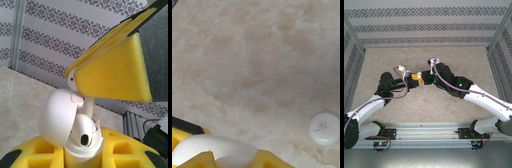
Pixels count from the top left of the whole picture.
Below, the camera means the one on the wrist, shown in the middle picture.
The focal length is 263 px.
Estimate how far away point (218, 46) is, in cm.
59.1
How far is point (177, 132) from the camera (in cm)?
13.5
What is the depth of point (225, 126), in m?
0.476
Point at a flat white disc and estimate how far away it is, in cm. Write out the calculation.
Location: (326, 128)
Opposite edges: (326, 112), (326, 145)
Span in the image = 145 - 112 = 33 px
Real span ≈ 4.9 cm
Depth = focal length × real span / span in the image = 263 × 4.9 / 33 = 39.1 cm
